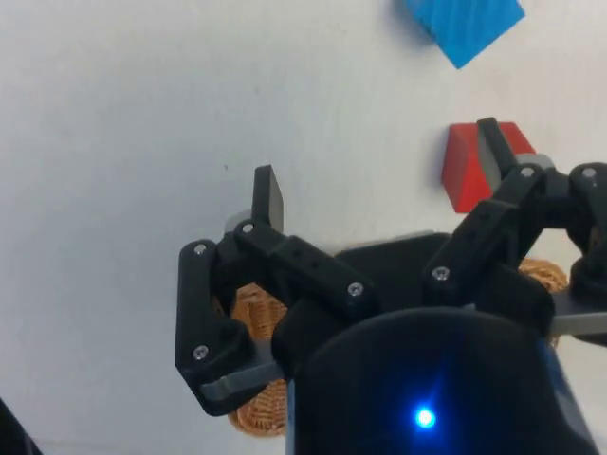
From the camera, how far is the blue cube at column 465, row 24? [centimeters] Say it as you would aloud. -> Thirty-four centimetres
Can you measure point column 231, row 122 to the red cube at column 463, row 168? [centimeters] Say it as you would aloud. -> Seventeen centimetres
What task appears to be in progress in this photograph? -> Robotic manipulation of coloured blocks
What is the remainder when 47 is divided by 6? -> Five
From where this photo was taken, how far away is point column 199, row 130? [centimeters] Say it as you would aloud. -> Forty-three centimetres
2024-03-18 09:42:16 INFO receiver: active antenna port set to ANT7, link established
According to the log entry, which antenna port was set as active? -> ANT7
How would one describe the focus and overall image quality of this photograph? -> The image is somewhat soft and low in resolution, although the main shapes remain clear.
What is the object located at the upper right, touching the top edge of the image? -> It is a blue block, partly cut off by the edge of the image.
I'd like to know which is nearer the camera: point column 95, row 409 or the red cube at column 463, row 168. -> The red cube at column 463, row 168
